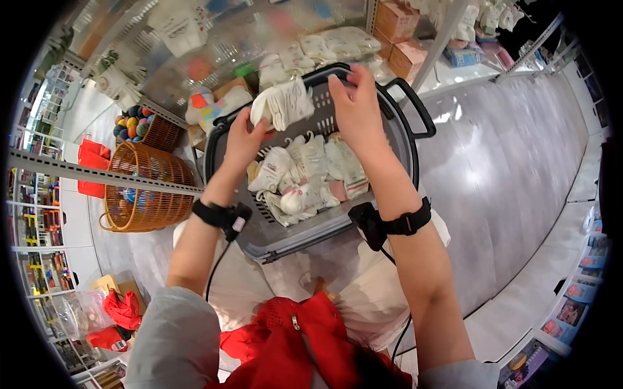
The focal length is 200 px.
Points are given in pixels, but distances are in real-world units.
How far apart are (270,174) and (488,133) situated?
1110 millimetres

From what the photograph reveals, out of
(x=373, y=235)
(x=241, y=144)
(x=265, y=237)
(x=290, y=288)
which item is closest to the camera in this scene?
(x=373, y=235)

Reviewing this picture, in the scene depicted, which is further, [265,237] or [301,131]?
[301,131]

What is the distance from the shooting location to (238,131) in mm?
296

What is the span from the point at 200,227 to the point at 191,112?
1.584 feet

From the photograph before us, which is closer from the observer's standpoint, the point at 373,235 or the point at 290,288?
the point at 373,235

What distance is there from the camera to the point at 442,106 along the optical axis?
0.79m

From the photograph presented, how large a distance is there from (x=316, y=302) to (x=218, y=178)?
28.6cm

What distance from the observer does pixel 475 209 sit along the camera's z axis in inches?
27.09

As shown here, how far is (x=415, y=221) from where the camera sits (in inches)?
8.27

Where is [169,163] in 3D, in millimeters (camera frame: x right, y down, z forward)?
(-507, -93, 576)

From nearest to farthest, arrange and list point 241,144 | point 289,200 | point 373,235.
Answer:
point 373,235, point 241,144, point 289,200

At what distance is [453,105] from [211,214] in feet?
3.69

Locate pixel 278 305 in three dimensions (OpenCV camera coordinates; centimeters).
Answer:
(-6.3, 21.7, 32.3)

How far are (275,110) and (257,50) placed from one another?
591 mm

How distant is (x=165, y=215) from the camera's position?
56.6 cm

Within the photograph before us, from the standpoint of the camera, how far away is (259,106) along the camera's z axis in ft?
0.97

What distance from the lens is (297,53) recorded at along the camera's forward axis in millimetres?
529

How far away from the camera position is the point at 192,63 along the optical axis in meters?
0.48

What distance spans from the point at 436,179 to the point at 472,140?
33.9 cm

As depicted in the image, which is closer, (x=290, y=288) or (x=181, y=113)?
(x=181, y=113)

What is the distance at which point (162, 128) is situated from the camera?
0.62m

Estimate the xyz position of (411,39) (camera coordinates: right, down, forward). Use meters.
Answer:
(0.396, -0.600, 0.554)
